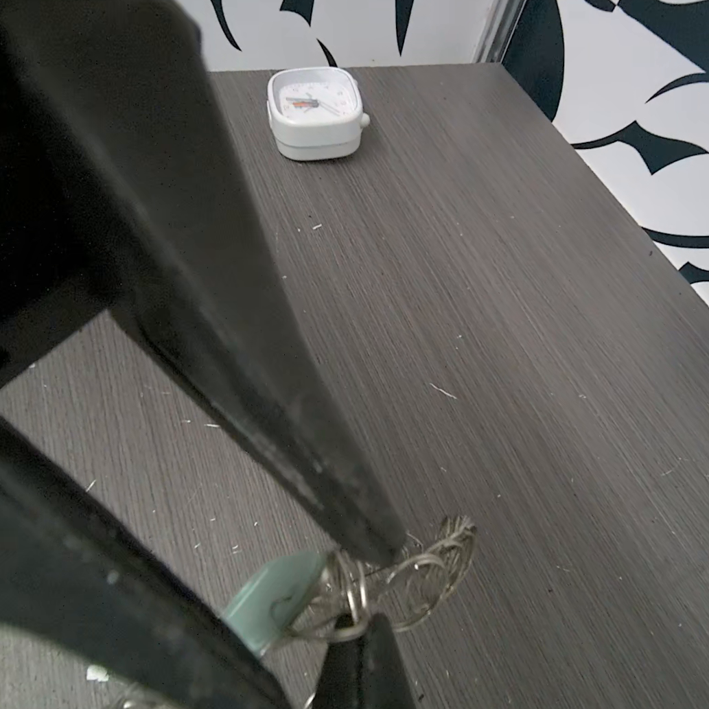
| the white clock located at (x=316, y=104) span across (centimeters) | 9 |
